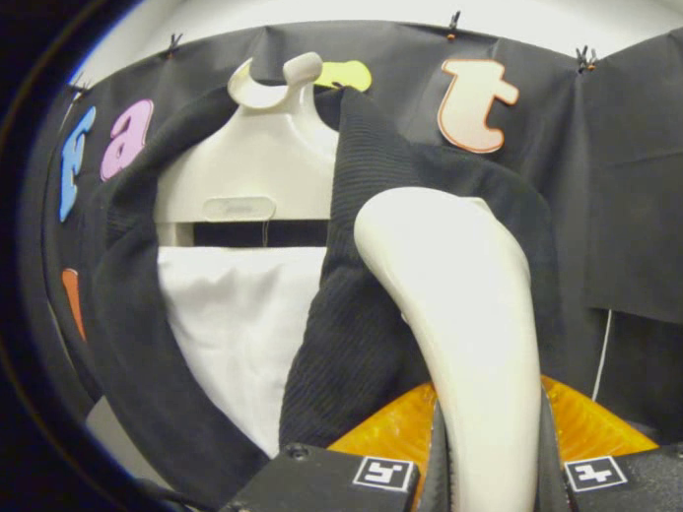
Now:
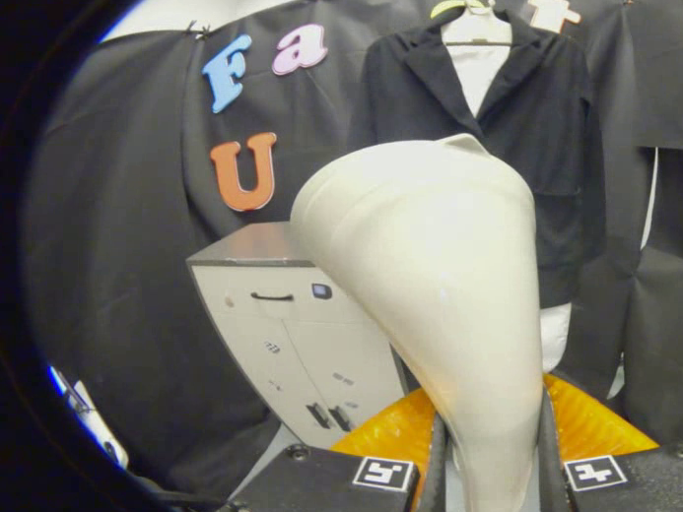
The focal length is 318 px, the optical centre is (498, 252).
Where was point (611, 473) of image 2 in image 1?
on the gripper
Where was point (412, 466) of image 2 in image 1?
on the gripper
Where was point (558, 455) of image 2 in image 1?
on the gripper
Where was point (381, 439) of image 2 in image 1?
on the gripper
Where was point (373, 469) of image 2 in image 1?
on the gripper
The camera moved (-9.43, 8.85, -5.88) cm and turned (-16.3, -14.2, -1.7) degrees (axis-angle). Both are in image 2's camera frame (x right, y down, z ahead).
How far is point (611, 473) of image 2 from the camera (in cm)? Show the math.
Match in image 1: it moves with the camera, so can't triangulate
Estimated depth ≈ 5.8 cm
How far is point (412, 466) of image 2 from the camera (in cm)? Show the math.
Match in image 1: it moves with the camera, so can't triangulate
Estimated depth ≈ 6.4 cm
